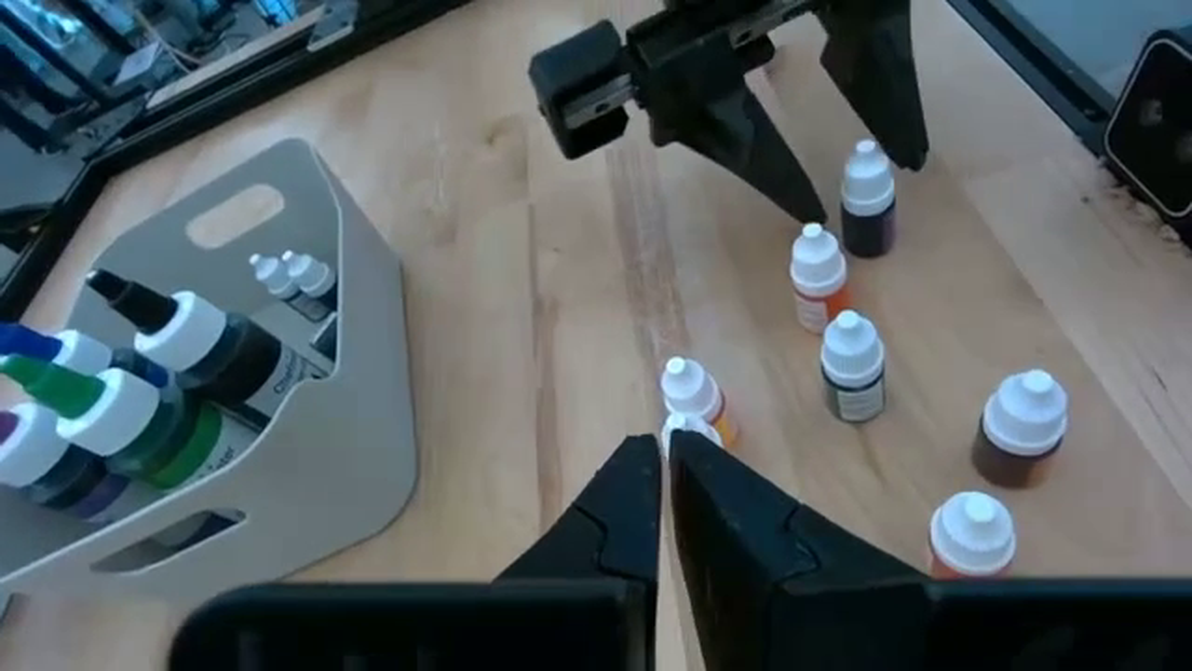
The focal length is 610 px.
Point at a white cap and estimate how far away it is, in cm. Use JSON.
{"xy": [1025, 420], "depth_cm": 14.8}
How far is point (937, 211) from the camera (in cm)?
23.9
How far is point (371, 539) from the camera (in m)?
0.26
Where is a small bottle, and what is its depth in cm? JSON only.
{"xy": [816, 260], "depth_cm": 19.5}
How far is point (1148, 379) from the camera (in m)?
0.18
